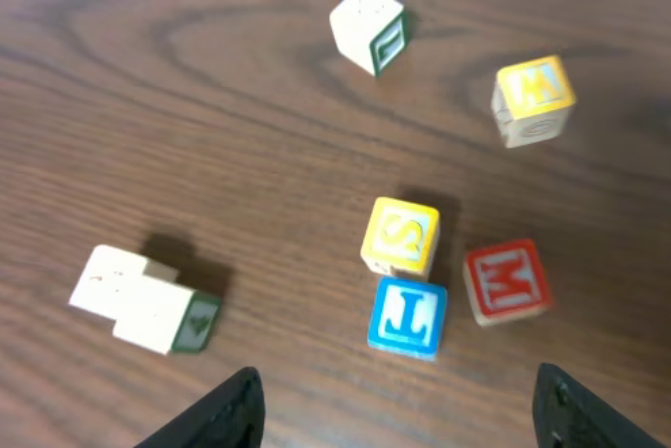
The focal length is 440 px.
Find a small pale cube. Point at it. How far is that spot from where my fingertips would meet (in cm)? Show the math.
Where the fingertips would meet: at (389, 404), depth ≈ 9.5 cm
Small pale cube: at (374, 52), depth ≈ 24.6 cm
Forward = object depth - fingertip depth = 24.6 - 9.5 = 15.1 cm
Right of the fingertips ≈ -0.9 cm
Down from the fingertips ≈ -14.1 cm
Distance = sqrt(forward^2 + right^2 + down^2) = sqrt(15.1^2 + (-0.9)^2 + (-14.1)^2) = 20.7 cm
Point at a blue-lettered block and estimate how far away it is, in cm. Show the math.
Pixel: (408, 316)
Edge pixels: (400, 353), (415, 282)
Apparent span = sqrt((415 - 400)^2 + (353 - 282)^2) = 73 px
Actual span ≈ 3.1 cm
Distance from the camera = focal length * actual span / apparent span = 440 * 3.1 / 73 = 18.7 cm
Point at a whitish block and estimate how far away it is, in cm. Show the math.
Pixel: (167, 319)
Edge pixels: (126, 304), (209, 332)
Apparent span = sqrt((209 - 126)^2 + (332 - 304)^2) = 88 px
Actual span ≈ 4.0 cm
Distance from the camera = focal length * actual span / apparent span = 440 * 4.0 / 88 = 20.0 cm
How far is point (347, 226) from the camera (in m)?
0.24
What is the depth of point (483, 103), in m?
0.25
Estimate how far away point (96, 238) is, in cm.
25.3
